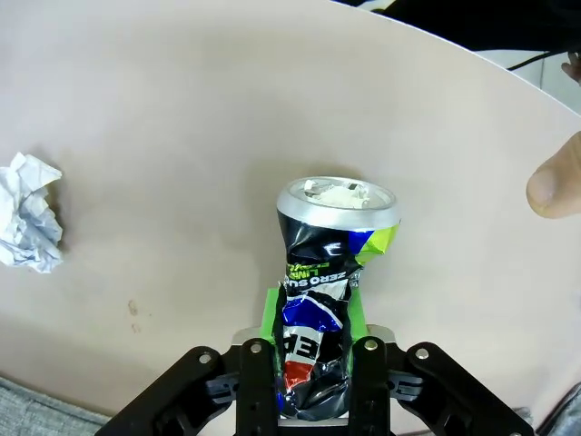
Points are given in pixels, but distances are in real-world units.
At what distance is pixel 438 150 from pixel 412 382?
11.5 cm

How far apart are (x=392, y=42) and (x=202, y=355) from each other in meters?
0.15

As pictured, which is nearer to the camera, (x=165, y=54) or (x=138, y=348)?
(x=165, y=54)

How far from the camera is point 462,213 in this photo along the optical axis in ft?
0.55

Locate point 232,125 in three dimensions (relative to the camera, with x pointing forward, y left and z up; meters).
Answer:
(0.141, 0.027, 0.043)

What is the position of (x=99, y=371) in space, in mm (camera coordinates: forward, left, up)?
(175, 129, -98)

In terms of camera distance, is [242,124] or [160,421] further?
[242,124]

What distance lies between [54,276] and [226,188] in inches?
4.60

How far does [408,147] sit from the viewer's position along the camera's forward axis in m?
0.15

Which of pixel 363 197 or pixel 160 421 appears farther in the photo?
pixel 363 197

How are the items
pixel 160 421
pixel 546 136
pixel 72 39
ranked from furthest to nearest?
pixel 546 136
pixel 72 39
pixel 160 421

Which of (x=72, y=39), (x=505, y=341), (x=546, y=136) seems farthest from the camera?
(x=505, y=341)

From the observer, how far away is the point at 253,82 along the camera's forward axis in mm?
136

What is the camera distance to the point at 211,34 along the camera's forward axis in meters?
0.13

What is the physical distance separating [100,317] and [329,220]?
0.15m

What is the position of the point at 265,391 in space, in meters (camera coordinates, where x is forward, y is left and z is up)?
(0.084, 0.008, -0.047)

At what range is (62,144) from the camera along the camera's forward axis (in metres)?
0.13

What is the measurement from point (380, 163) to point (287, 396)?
114mm

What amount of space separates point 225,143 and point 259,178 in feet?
0.07

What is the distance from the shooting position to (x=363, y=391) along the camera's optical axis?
84mm

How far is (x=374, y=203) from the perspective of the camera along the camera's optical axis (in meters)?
0.12

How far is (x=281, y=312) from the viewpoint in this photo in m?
0.12

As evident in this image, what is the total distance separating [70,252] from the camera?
14.9 cm
